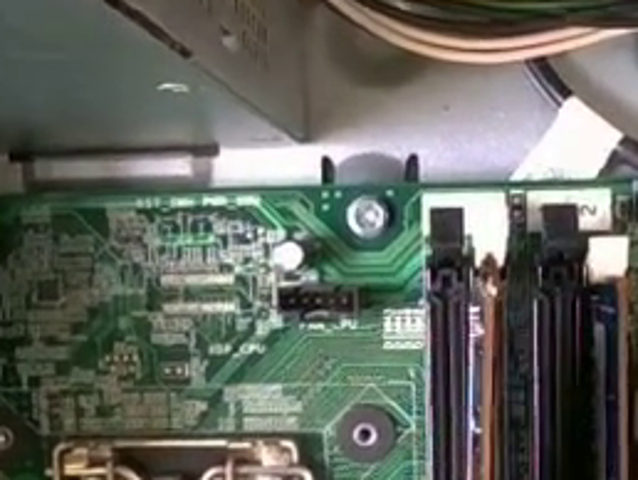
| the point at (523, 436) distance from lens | 17 centimeters. |
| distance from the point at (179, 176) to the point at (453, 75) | 6 centimeters. |
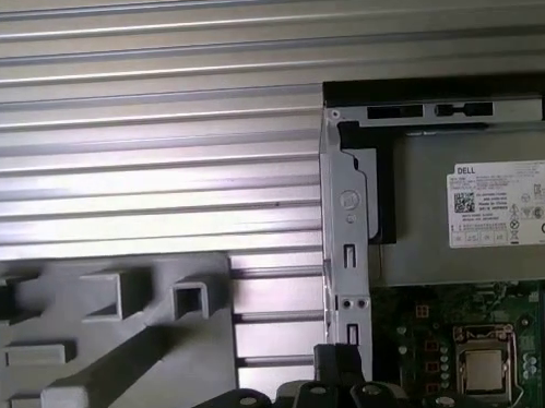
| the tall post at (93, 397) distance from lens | 25 centimeters. |
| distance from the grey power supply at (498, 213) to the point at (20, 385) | 41 centimeters. |
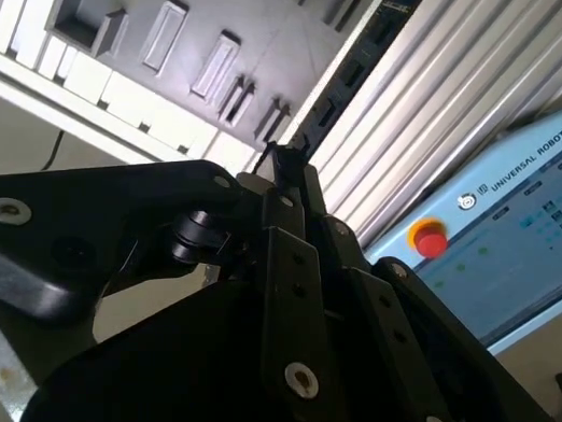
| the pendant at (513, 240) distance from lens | 43 centimeters. |
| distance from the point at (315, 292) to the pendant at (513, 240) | 41 centimeters. |
